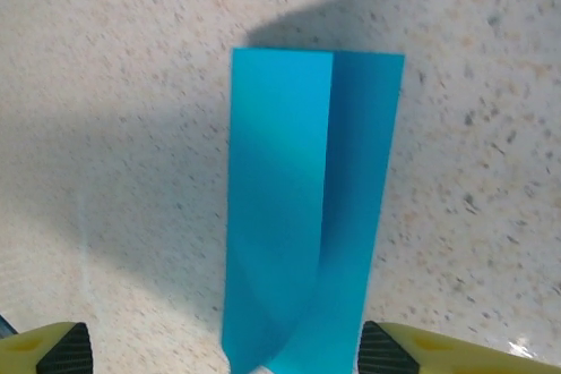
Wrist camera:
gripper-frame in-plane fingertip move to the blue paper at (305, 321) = 1.8 inches to the right, 4.2 inches down
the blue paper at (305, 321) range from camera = 9.7 inches
